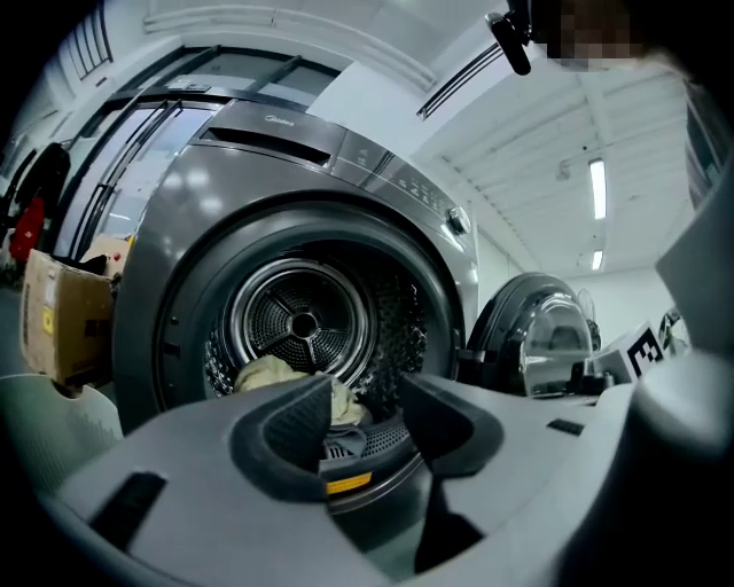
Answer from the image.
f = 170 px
Question: camera distance: the spot at pixel x=506, y=346 less than the spot at pixel x=255, y=189? (yes/no)
Answer: no

Question: camera distance: the spot at pixel x=498, y=208 less than the spot at pixel x=393, y=251? (yes/no)
Answer: no

Question: camera distance: the spot at pixel x=247, y=158 less than the spot at pixel x=385, y=142? (yes/no)
Answer: yes

Question: does the camera sit more than 200 inches from the spot at pixel x=493, y=189
(yes/no)
Answer: no

